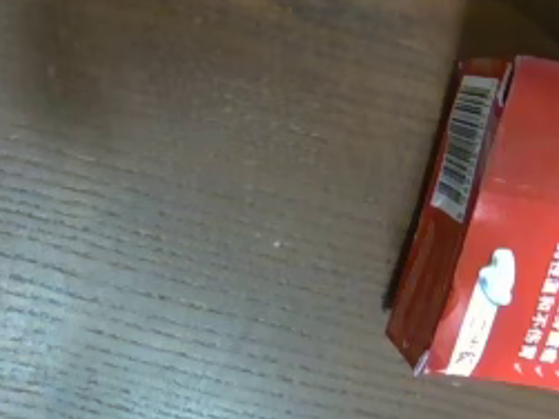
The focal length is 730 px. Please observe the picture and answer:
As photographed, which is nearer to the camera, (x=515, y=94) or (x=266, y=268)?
(x=515, y=94)

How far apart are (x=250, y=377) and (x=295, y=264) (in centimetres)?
3.4

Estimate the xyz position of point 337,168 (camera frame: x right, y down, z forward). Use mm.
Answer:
(14, -10, 188)

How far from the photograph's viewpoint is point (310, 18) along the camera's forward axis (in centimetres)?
17.9

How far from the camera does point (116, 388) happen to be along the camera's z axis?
0.193 meters

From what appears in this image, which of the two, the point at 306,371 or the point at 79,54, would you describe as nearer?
the point at 79,54

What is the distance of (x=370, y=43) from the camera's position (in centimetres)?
18.2

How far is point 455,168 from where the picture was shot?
17.4 centimetres

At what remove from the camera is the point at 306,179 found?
18.8cm

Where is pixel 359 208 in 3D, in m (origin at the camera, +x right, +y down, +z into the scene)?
(0.020, 0.000, 0.191)

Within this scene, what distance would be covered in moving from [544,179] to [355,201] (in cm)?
4.7

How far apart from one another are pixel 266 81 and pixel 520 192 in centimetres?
6.3

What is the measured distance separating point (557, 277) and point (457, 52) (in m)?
0.059

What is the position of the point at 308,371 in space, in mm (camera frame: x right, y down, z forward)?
(7, 44, 200)

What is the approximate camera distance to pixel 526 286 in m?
0.164

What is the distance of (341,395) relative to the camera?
203 mm

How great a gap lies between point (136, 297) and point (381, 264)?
0.213 ft

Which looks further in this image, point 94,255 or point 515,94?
point 94,255

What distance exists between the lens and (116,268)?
185mm

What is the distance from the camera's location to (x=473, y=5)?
184mm
